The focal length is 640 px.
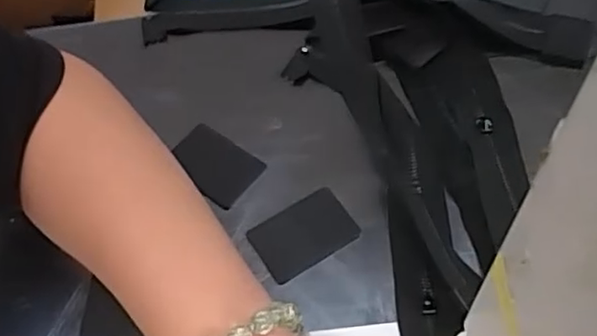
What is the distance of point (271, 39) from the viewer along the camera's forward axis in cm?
41.5

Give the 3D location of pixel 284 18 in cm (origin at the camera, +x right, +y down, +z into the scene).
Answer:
(-0.9, -9.7, 41.6)

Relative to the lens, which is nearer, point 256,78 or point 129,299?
point 129,299

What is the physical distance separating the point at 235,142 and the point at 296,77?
5.8cm

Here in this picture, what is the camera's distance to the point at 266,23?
0.417 m

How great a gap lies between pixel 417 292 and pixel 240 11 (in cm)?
22.0

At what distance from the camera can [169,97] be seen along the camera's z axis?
38.7cm

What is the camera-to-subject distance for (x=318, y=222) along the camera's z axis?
34.1cm

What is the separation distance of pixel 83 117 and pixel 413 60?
0.644 ft

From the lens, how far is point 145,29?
0.420m

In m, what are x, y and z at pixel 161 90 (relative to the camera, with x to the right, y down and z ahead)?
(-0.084, -0.048, 0.391)

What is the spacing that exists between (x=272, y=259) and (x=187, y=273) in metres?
0.072

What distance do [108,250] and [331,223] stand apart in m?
0.119

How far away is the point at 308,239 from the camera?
33.6 cm

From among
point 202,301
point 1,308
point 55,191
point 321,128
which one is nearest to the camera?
point 202,301

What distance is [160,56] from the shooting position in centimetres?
41.0

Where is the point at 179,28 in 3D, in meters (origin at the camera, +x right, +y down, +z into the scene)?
(-0.078, -0.091, 0.419)

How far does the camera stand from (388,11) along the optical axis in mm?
397

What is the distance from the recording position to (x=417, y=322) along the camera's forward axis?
0.304m

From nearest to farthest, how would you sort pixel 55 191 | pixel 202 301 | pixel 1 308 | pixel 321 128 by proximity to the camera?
pixel 202 301 → pixel 55 191 → pixel 1 308 → pixel 321 128

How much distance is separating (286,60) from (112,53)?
11.3 centimetres

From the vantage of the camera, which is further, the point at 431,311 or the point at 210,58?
the point at 210,58

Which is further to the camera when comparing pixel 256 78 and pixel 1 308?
pixel 256 78
